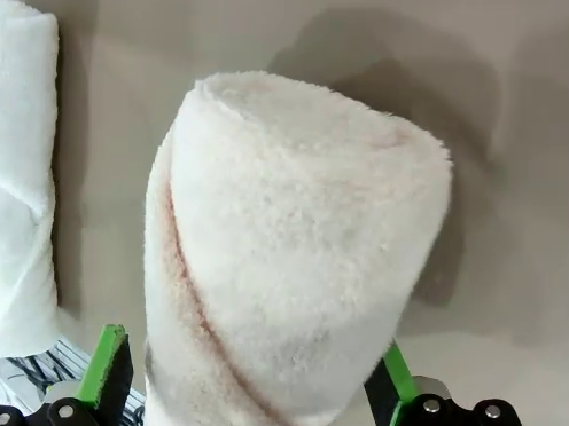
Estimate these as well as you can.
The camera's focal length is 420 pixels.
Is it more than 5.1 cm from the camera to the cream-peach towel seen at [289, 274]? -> yes
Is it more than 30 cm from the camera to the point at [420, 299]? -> no
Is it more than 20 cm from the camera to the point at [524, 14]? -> no
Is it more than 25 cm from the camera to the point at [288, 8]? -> no
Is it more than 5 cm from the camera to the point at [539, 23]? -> yes
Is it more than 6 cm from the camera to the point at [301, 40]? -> yes
